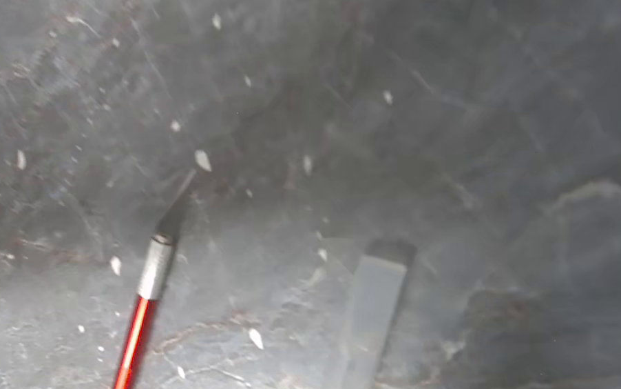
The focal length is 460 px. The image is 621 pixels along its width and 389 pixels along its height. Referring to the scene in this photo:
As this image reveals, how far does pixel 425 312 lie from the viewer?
0.456ft

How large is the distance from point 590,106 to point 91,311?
0.517 ft

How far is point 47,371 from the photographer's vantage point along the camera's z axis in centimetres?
17.4

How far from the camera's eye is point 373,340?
14.2cm

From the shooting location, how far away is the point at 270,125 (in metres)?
0.148

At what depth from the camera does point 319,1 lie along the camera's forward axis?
0.472ft

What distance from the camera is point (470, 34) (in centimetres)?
13.6

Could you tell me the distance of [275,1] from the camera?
0.481ft

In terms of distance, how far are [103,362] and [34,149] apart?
87 mm

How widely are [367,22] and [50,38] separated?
0.373 ft

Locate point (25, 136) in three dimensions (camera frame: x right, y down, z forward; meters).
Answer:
(-0.115, -0.025, 0.172)

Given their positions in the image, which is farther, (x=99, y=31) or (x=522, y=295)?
(x=99, y=31)

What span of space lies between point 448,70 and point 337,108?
0.087 ft

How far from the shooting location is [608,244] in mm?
131

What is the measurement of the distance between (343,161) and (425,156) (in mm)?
20

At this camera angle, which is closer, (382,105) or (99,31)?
(382,105)

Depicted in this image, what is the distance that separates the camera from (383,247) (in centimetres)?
14.1

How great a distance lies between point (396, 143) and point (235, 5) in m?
0.060

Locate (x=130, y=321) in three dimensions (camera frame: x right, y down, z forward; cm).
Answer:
(-6.7, 4.4, 16.2)

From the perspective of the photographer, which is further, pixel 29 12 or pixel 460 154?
pixel 29 12

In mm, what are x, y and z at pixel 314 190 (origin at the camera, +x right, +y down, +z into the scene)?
(0, -1, 145)
